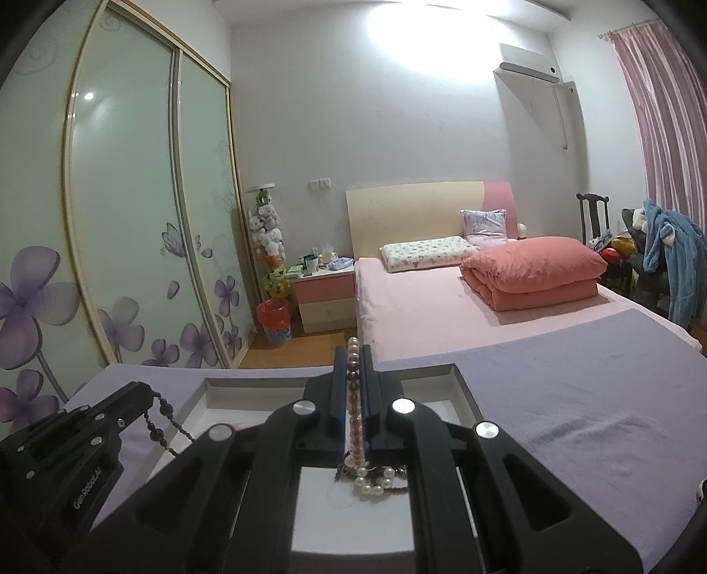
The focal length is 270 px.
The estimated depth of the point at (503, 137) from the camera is 1.89 meters.
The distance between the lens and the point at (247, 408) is 0.30 meters.
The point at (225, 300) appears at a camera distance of 1.70 meters.
